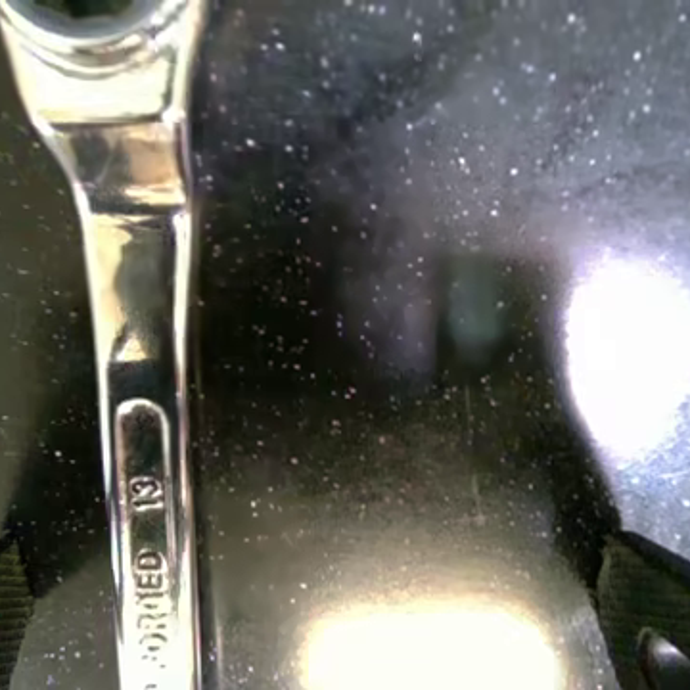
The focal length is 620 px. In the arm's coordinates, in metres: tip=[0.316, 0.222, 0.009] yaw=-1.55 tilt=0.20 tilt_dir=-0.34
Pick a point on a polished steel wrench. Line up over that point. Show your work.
Polished steel wrench: at (146, 384)
Where the gripper would land: (296, 567)
Error right in the image ~ -0.020 m
Error up in the image ~ 0.033 m
Image right, in the arm's axes = (cos(yaw), sin(yaw)) = (cos(-1.55), sin(-1.55)) = (0.021, -1.000)
Image up, in the arm's axes = (-sin(yaw), cos(yaw)) = (1.000, 0.021)
Move = error right * image right + error up * image up = -0.020 * (0.021, -1.000) + 0.033 * (1.000, 0.021) = (0.033, 0.021) m
Target = tip + move = (0.316, 0.222) + (0.033, 0.021) = (0.349, 0.243) m
Distance to move = sqrt(0.033**2 + 0.021**2) = 0.039 m
Lined up already (within 0.02 m)? 0.039 >= 0.02, so no
